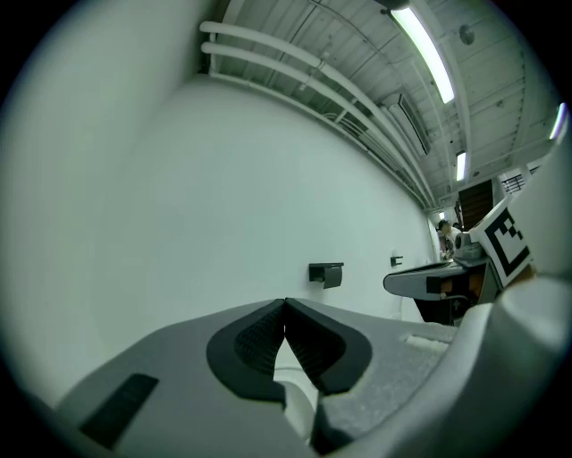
Compare the depth of point 397,140 and point 239,116. Which is farther? Reply in plain English. Seen from the camera, of point 397,140 and point 239,116 the further one is point 397,140.
distance from camera to point 378,201? Reply in plain English. The estimated depth of point 378,201 from the camera is 1.32 m.
Find the depth of point 304,113. Reply in plain English. The distance between the lens and point 304,113 is 1.16 m.
Point 357,263 closer than point 377,209? Answer yes or no. yes
